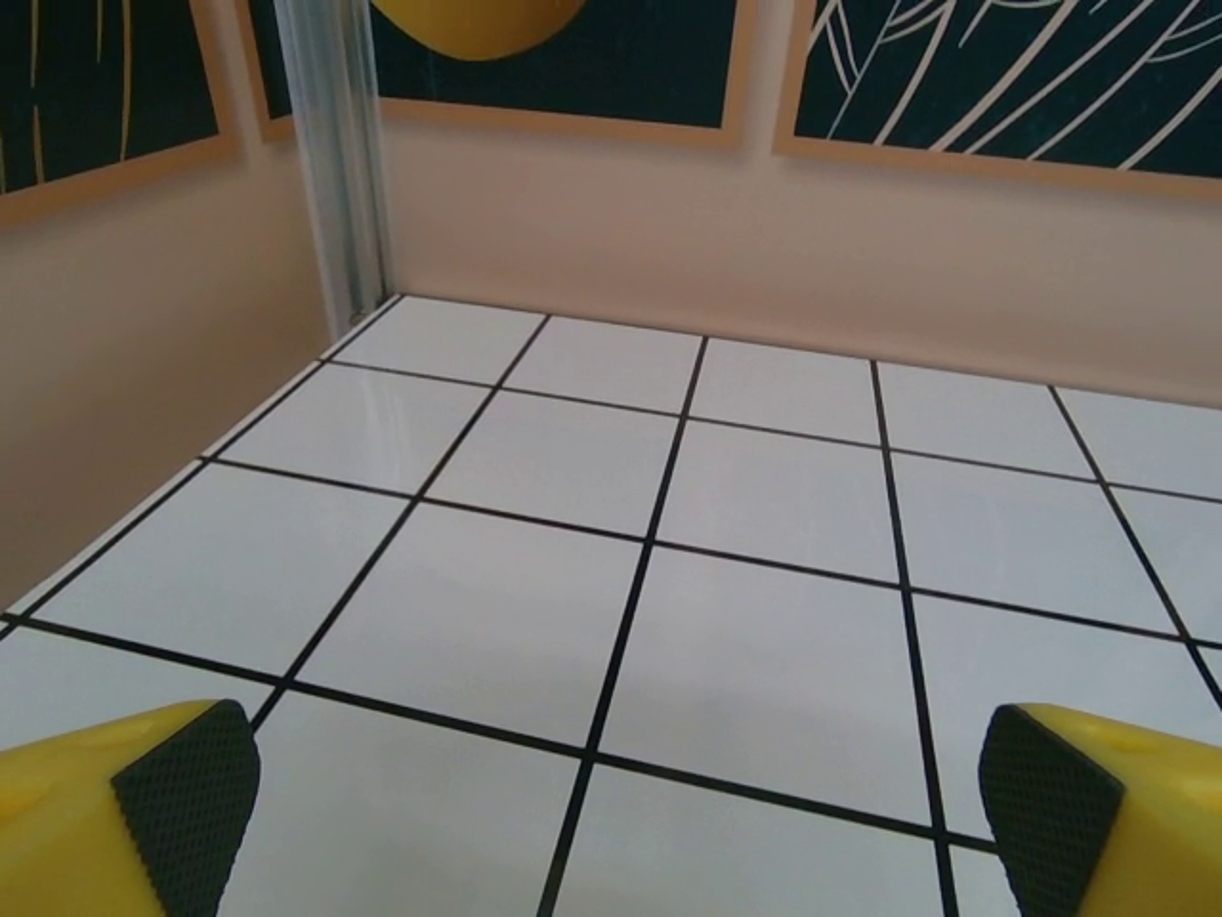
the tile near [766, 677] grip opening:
9.4 cm
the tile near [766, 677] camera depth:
25.0 cm
